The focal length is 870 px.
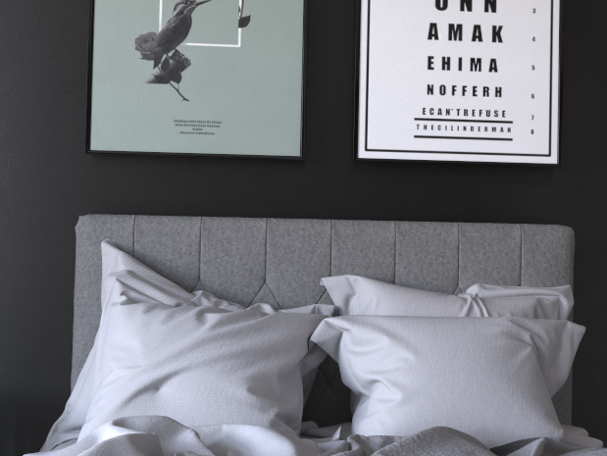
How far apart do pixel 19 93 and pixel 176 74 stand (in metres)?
0.58

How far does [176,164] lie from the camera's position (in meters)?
3.25

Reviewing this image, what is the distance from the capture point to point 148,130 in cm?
321

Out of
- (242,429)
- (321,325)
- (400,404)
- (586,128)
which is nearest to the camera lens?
(242,429)

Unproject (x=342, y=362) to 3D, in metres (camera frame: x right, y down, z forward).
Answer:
(0.12, 0.42, 2.72)

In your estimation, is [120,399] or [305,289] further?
[305,289]

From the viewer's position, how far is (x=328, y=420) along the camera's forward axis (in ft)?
10.1

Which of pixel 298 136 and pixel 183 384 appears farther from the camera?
pixel 298 136

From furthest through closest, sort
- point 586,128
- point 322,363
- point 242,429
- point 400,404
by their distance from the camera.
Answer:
point 586,128, point 322,363, point 400,404, point 242,429

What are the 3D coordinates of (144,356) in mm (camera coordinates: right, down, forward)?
(-454, 369, 2538)

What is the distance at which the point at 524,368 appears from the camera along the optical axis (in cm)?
256

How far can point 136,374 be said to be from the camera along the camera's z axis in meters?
2.50

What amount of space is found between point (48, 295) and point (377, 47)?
4.95ft

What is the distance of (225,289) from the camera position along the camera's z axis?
10.1 feet

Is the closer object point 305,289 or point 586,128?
point 305,289

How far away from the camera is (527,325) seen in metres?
2.71

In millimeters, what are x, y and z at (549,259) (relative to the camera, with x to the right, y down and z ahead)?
(893, 114, 3104)

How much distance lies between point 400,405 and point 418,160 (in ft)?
3.55

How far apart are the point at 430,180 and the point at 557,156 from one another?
486mm

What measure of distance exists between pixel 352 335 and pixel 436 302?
1.23ft

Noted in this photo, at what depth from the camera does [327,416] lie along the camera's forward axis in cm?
306

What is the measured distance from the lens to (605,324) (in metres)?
3.27

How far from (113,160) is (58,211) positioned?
27 centimetres
